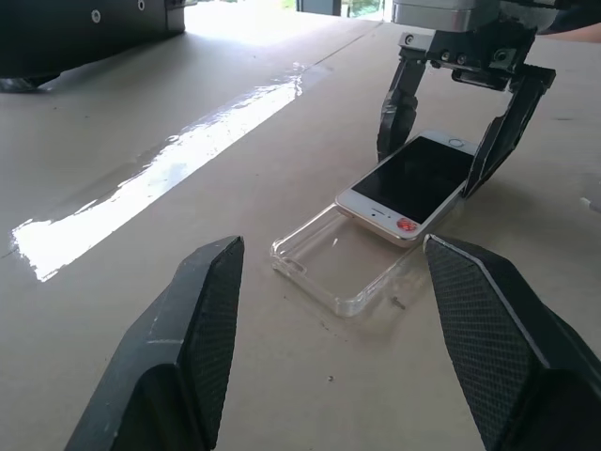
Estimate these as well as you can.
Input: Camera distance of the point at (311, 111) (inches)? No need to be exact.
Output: About 14in
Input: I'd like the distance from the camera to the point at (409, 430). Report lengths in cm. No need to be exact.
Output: About 14cm
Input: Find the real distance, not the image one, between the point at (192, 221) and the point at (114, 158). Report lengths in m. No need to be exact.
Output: About 0.11m
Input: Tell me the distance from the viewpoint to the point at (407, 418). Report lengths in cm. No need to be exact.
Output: About 14cm
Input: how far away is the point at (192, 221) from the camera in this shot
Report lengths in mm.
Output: About 230mm
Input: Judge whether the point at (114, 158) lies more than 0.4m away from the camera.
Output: No
